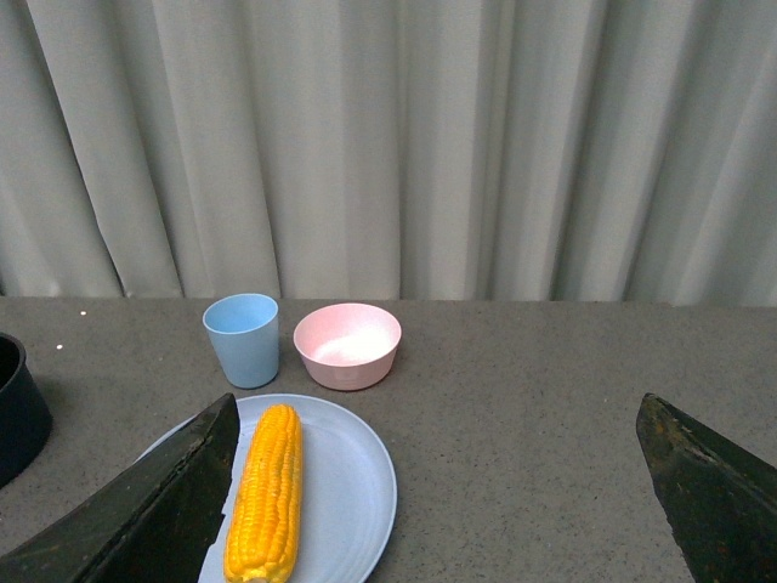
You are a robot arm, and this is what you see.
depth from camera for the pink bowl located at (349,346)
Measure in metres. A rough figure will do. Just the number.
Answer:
0.59
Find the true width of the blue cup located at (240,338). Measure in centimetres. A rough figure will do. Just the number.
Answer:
7
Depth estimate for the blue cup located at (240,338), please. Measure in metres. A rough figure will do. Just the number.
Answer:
0.48
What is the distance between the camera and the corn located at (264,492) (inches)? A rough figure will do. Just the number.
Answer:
14
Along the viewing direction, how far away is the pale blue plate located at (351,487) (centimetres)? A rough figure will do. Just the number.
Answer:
40
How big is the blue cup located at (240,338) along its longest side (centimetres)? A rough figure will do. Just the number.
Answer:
10
